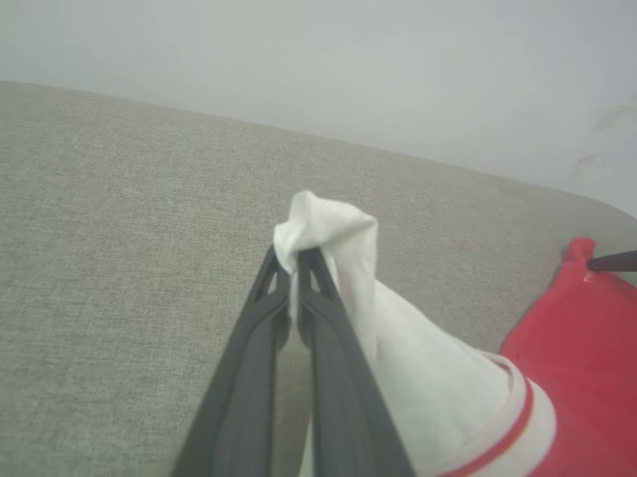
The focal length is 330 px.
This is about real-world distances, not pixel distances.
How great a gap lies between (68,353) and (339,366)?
132 millimetres

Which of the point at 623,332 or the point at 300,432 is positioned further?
the point at 623,332

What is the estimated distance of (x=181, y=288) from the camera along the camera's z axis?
0.17m

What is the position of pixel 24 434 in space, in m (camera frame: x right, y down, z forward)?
(-0.108, 0.073, 0.110)

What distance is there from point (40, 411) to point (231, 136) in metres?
0.27

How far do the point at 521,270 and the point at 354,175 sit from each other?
0.559 ft

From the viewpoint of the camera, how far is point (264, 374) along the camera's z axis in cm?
6.2

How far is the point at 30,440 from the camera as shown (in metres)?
0.11

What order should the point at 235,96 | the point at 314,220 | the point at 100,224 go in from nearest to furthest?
the point at 314,220 < the point at 100,224 < the point at 235,96

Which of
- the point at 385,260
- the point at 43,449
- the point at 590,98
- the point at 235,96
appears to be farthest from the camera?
the point at 590,98

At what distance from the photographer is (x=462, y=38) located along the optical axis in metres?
0.51

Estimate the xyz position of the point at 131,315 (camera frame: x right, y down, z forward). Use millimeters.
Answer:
(-90, 37, 152)

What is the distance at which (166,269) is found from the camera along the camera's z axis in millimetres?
176

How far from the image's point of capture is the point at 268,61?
484 mm

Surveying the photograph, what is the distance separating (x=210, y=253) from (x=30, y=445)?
11.4 centimetres

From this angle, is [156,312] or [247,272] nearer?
[156,312]

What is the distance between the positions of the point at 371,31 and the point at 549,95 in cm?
37.3

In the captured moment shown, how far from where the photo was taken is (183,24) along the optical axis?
434 millimetres

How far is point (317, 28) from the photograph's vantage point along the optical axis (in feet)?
1.53

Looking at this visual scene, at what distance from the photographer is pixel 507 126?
0.63m

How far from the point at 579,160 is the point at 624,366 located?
2.131 feet

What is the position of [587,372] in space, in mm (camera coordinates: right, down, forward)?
(179, 90, 217)

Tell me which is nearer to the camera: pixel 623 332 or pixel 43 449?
pixel 43 449
